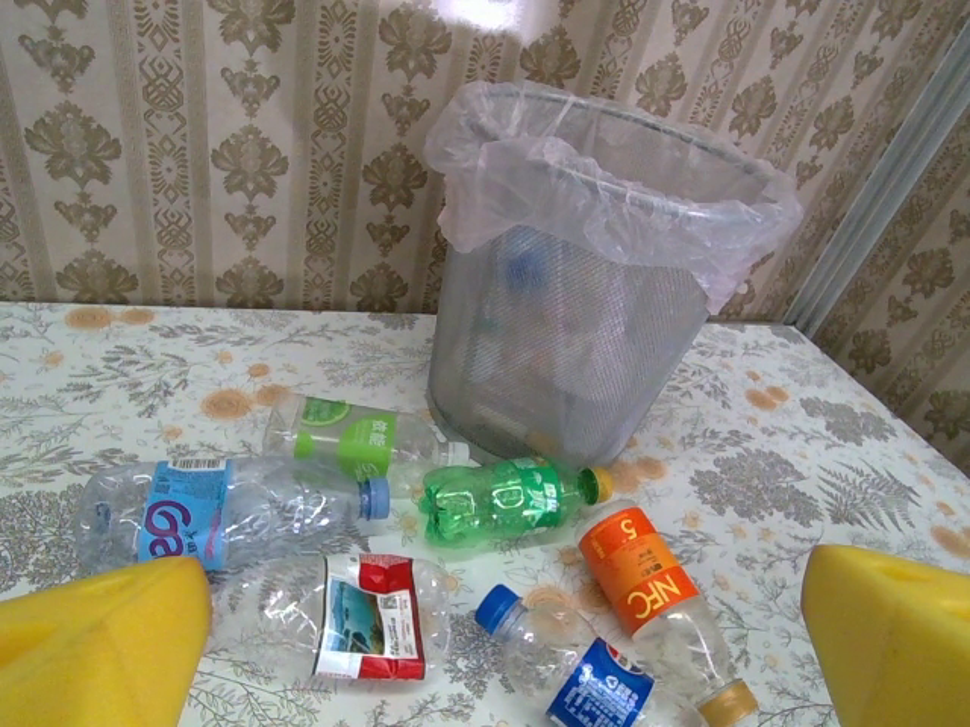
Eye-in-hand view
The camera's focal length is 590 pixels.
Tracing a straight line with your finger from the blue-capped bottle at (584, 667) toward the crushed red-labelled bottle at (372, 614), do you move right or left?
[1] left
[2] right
1
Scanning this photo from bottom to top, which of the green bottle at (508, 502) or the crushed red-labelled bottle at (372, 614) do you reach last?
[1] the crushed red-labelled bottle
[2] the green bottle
2
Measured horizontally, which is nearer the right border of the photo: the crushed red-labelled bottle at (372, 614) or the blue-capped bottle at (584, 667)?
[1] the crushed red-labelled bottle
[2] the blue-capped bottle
2
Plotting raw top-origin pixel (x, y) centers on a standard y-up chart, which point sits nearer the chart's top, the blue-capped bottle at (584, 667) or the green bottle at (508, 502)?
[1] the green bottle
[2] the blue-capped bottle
2
